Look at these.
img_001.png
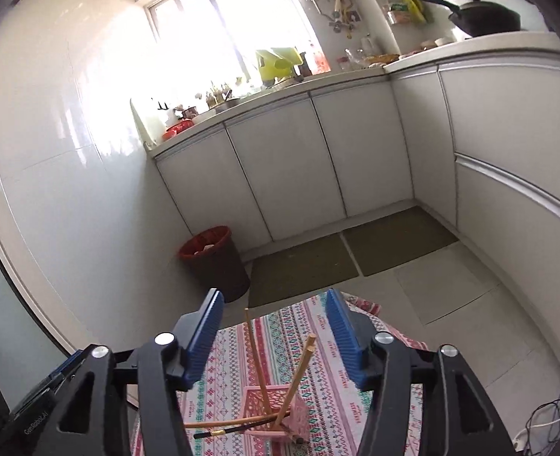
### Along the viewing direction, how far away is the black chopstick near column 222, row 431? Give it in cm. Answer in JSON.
{"result_cm": 19.0}

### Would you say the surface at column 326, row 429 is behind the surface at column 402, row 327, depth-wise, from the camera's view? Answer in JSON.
{"result": false}

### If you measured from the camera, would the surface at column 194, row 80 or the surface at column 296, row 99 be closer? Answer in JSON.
{"result": "surface at column 296, row 99"}

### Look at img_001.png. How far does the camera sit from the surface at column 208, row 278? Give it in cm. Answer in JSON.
{"result_cm": 95.6}

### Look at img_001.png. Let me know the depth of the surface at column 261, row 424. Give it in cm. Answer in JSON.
{"result_cm": 22.6}

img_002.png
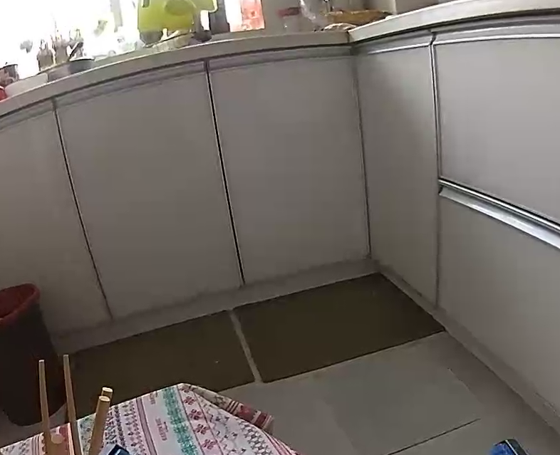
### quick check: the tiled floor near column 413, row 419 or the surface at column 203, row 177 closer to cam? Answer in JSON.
{"result": "tiled floor near column 413, row 419"}

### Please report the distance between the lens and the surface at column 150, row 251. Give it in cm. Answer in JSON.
{"result_cm": 115.9}

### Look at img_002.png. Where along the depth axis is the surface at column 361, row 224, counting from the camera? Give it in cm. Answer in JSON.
{"result_cm": 130.0}

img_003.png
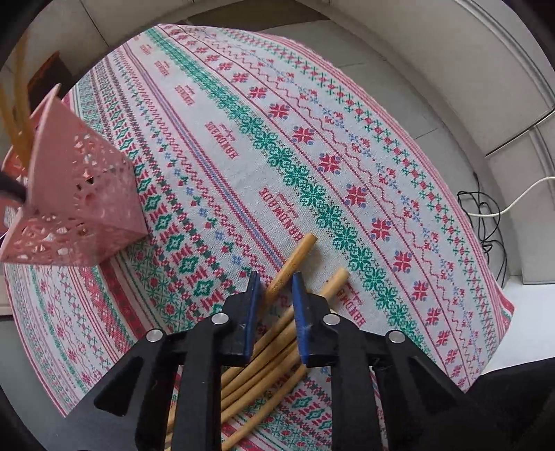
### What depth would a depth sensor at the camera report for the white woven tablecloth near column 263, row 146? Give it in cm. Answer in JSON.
{"result_cm": 14.0}

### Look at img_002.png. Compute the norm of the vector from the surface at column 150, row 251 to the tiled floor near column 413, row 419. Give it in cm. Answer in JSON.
{"result_cm": 78.8}

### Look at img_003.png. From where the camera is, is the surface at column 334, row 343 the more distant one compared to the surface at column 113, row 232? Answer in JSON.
{"result": false}

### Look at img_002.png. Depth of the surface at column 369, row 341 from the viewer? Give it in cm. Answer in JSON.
{"result_cm": 104.7}

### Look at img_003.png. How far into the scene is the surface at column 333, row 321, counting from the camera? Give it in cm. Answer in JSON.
{"result_cm": 7.3}

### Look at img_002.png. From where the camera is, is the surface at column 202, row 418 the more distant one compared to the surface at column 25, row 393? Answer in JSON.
{"result": false}

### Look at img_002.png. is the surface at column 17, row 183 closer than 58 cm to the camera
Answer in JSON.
{"result": false}

